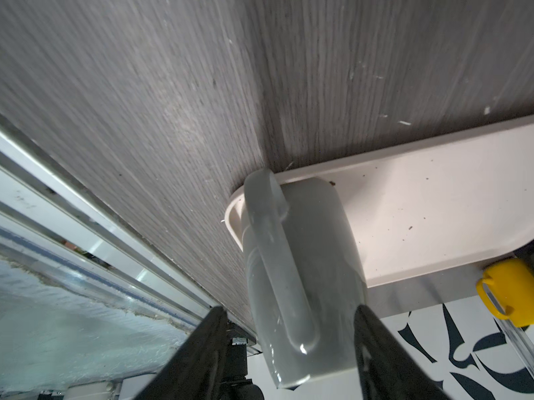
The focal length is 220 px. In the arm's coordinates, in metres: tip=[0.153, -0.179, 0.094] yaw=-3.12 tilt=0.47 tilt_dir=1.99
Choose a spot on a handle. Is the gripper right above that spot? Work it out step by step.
Handle: pixel (267, 206)
Spot straight below the gripper: (279, 283)
Error right in the picture ≈ 0.000 m
Error up in the picture ≈ 0.019 m
Picture right, in the arm's axes = (cos(yaw), sin(yaw)) = (cos(-3.12), sin(-3.12)) = (-1.000, -0.022)
Picture up, in the arm's axes = (-sin(yaw), cos(yaw)) = (0.022, -1.000)
Move = error right × picture right + error up × picture up = 0.000 × (-1.000, -0.022) + 0.019 × (0.022, -1.000) = (0.000, -0.019) m
Goal = tip + move = (0.153, -0.179) + (0.000, -0.019) = (0.153, -0.198) m
Length of the move = √(0.000² + (-0.019)²) = 0.019 m
Lined up (within 0.02 m)? 0.019 < 0.02, so yes
